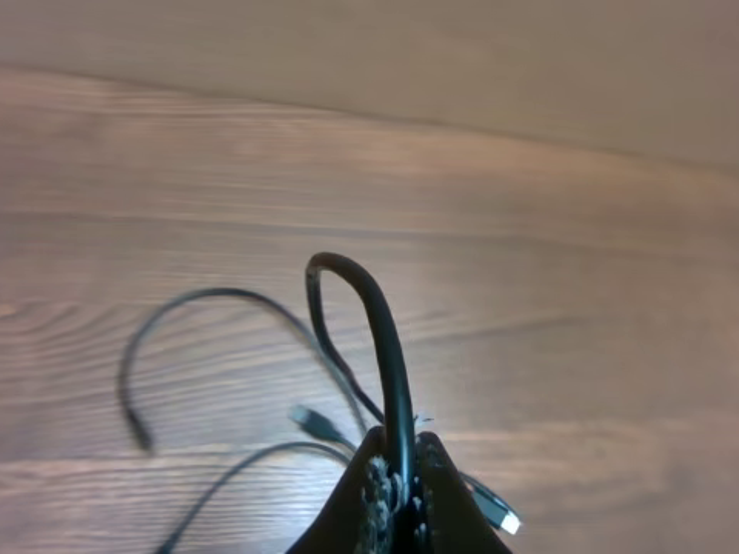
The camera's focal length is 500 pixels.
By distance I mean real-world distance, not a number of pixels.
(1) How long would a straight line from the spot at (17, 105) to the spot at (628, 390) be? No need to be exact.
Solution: around 683 millimetres
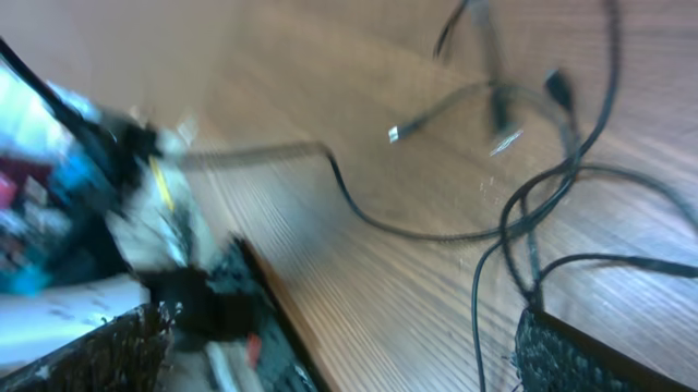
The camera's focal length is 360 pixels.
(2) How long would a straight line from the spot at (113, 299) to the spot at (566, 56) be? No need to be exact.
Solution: around 482 millimetres
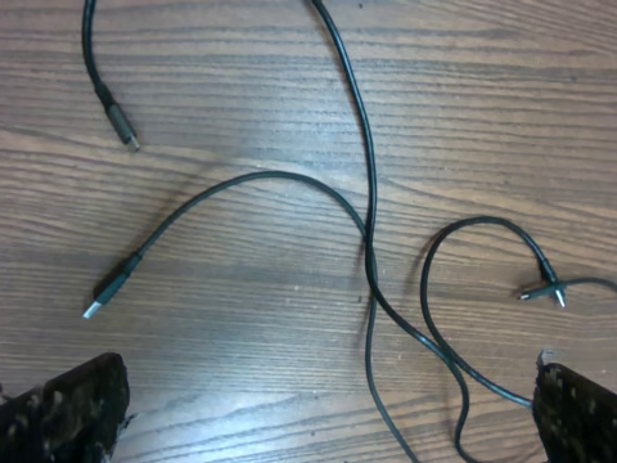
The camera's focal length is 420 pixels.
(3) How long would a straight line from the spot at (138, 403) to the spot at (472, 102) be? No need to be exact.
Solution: around 315 millimetres
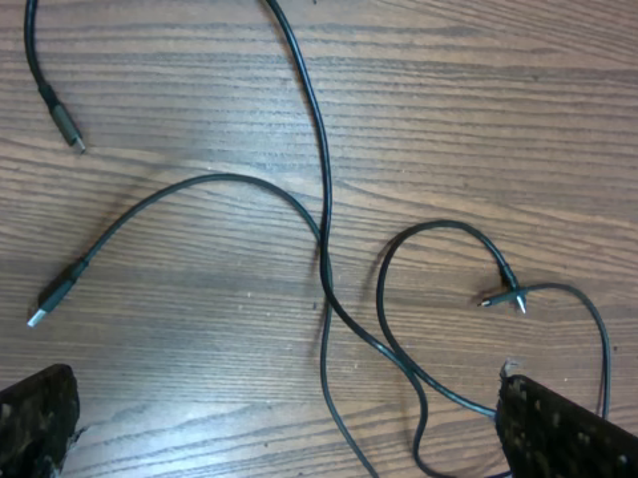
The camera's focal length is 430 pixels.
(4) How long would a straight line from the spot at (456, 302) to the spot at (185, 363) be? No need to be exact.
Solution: around 206 millimetres
